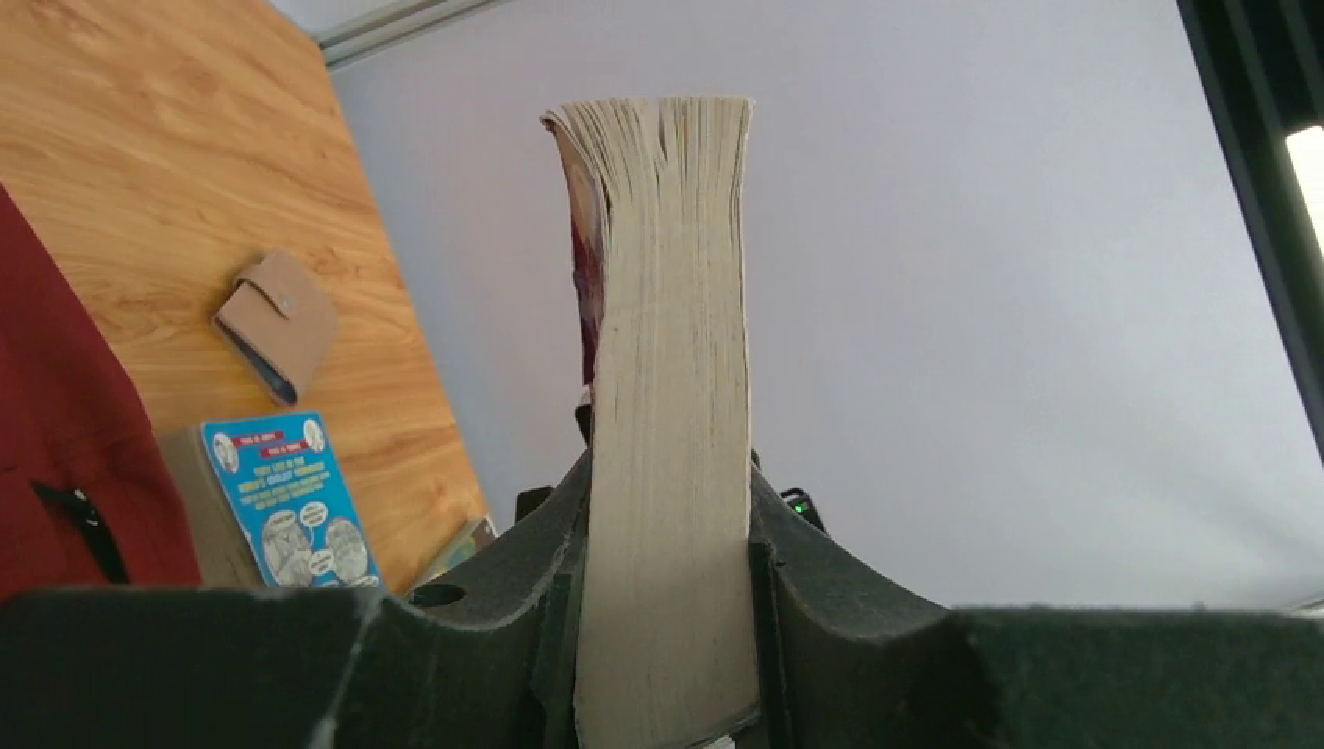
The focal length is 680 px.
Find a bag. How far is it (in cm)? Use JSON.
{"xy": [47, 437], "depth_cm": 26.5}
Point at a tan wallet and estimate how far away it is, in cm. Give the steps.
Location: (278, 320)
Edge pixels: (241, 271), (319, 367)
Span in the image = sqrt((319 - 241)^2 + (367 - 271)^2) = 124 px
Real span: about 8.1 cm
Distance = focal length * real span / span in the image = 680 * 8.1 / 124 = 44.4 cm
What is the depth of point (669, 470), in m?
0.113
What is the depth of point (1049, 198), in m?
0.757
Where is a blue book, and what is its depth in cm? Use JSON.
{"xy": [289, 500], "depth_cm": 39.0}
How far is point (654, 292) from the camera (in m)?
0.119
